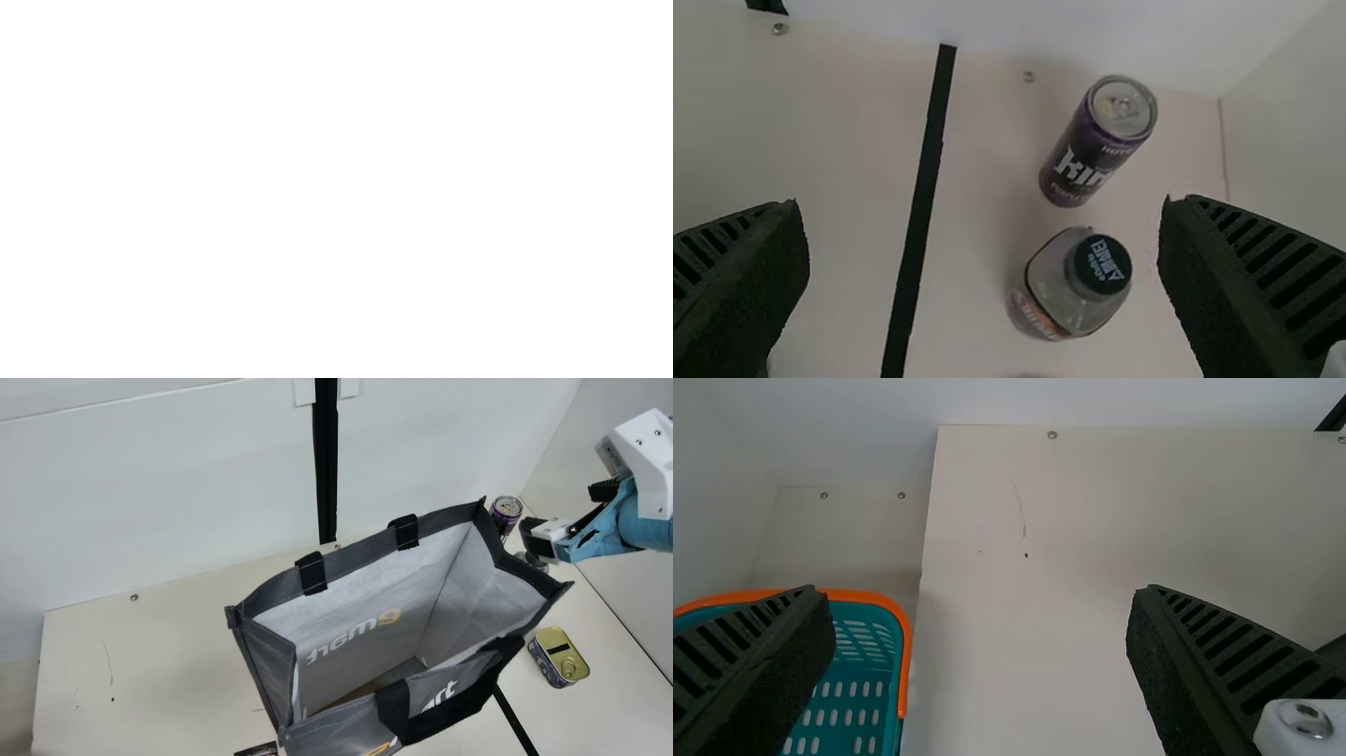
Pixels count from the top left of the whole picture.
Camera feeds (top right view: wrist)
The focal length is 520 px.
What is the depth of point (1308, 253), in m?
0.087
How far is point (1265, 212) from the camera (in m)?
0.486
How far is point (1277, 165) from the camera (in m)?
0.477
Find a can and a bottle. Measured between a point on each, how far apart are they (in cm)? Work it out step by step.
Can: pixel (1097, 144), depth ~ 38.3 cm
Bottle: pixel (1059, 291), depth ~ 33.6 cm
Difference across the image ~ 10.4 cm
Depth difference = 38.3 - 33.6 = 4.7 cm
Total distance = sqrt(difference across the image**2 + depth difference**2) = sqrt(10.4**2 + 4.7**2) = 11.4 cm
